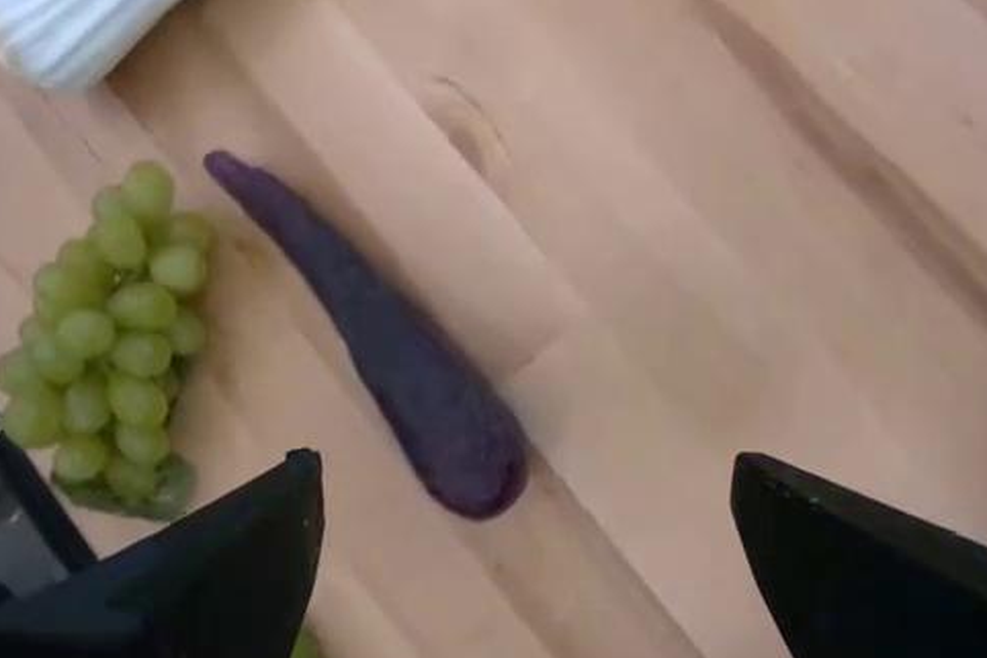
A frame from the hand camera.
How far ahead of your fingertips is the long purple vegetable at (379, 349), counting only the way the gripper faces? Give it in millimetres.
That'd be 111 millimetres.
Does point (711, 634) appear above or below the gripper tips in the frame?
Point (711, 634) appears below the gripper tips in the frame.
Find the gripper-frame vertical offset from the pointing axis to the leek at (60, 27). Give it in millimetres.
It's 85 millimetres up in the gripper's frame.
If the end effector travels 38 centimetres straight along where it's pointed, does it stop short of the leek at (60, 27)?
Nope.
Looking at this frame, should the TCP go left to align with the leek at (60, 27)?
Yep.
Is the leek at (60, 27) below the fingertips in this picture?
Nope.
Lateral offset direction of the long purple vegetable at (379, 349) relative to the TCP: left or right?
The answer is left.
